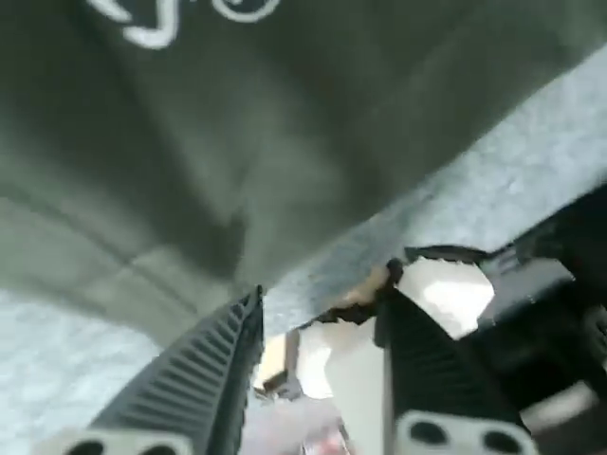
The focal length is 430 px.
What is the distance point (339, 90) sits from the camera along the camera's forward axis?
0.104 metres

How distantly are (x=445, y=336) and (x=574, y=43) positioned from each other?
9.1 centimetres

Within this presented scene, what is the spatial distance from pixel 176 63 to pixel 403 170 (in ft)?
0.252

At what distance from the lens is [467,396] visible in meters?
0.083

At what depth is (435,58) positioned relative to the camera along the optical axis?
0.353 feet

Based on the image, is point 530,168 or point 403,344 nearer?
point 403,344

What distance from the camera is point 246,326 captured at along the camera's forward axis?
4.26 inches

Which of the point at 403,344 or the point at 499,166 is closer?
the point at 403,344

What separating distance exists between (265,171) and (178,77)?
0.117ft

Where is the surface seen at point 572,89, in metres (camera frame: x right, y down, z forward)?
(0.089, -0.043, 0.138)

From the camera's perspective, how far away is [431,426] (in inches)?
3.00

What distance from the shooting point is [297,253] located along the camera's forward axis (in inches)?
5.63

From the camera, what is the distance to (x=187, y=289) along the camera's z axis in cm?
13.4

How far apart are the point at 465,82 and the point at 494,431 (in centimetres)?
8.6

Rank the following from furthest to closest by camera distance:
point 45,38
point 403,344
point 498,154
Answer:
point 498,154
point 403,344
point 45,38

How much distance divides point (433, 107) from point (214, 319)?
8.2 cm

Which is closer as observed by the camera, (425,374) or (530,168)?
(425,374)

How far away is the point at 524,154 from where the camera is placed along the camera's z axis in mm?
152

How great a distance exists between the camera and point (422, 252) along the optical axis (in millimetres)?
172

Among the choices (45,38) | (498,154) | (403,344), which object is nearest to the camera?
(45,38)

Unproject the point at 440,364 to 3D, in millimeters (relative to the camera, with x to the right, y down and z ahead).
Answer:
(32, 30, 93)

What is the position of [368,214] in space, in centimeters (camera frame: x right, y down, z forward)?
(2.5, -0.3, 14.3)

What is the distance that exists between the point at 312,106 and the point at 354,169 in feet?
0.090
